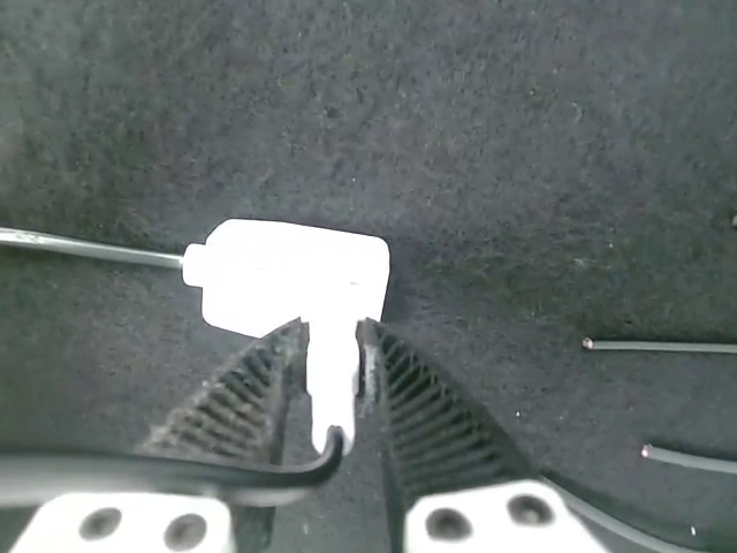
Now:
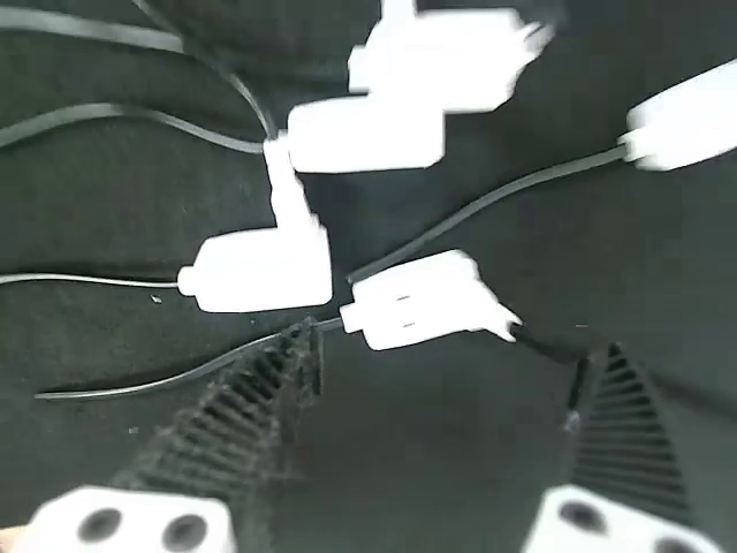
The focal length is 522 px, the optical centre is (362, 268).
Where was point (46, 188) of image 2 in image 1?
[710, 405]
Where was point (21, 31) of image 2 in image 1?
out of view
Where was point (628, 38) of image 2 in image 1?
out of view
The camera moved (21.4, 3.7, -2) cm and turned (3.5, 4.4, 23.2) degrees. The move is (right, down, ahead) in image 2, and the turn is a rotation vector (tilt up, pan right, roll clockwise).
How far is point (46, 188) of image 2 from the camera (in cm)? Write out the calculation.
Same point in image 1: (710, 405)
Lens distortion: small
Without the rotation = (710, 405) rotated by (-3.5, -4.4, -23.2) degrees = (689, 295)
Disparity in x = 689 − 46 = 643 px
Pixels from centre = 689 − 362 = 327 px
Depth = (focal length × move right − pixels from centre × move ahead) ÷ disparity = (522 × 21.4 − 327 × (-2)) ÷ 643 = (11170.8 − (-654)) ÷ 643 = 11824.8 ÷ 643 = 18.4 cm
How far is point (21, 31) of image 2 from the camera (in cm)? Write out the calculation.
Same point in image 1: out of view, so can't triangulate
Estimated depth ≈ 17.1 cm
